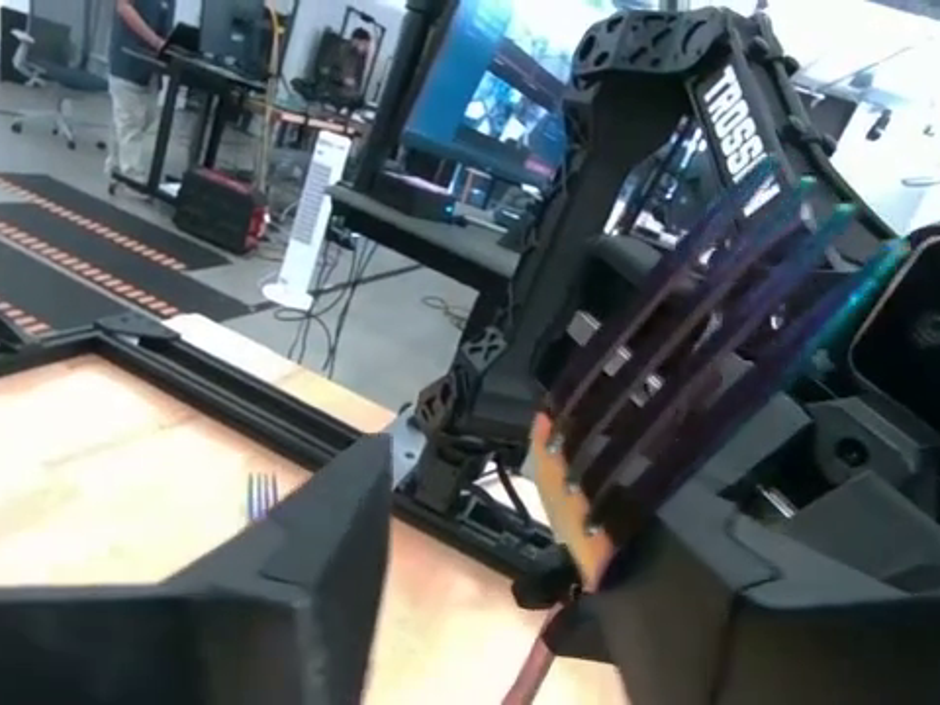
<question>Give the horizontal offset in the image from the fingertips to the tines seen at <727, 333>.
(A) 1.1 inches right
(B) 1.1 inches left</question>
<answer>A</answer>
